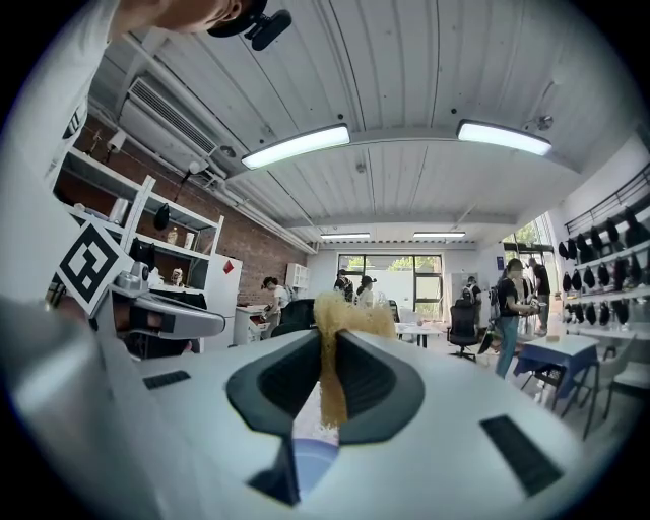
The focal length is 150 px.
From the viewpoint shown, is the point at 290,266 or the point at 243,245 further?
the point at 290,266

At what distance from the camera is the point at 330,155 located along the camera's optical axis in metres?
1.82

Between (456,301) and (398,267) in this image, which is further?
(398,267)

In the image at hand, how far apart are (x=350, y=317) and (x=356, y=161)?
2.24 metres

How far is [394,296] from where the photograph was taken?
434.3 cm

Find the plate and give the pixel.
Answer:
[311,458]

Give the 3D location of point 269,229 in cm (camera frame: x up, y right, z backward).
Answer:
(61.8, -147.0, -340.5)

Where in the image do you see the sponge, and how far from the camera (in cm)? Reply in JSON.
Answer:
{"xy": [332, 326], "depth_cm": 10.1}

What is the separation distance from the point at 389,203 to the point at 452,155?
1.42 metres

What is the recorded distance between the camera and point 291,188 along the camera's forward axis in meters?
2.56

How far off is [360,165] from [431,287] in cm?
408.7

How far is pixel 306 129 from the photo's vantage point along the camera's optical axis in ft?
4.67

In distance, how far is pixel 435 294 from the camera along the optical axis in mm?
4033

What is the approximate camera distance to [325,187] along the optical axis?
248.8cm

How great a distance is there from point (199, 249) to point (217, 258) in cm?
37.9

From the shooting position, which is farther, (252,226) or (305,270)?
(305,270)

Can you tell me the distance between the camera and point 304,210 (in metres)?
3.33

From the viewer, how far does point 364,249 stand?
15.884ft

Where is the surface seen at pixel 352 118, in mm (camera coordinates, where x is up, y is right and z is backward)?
(1421, 215, -1258)
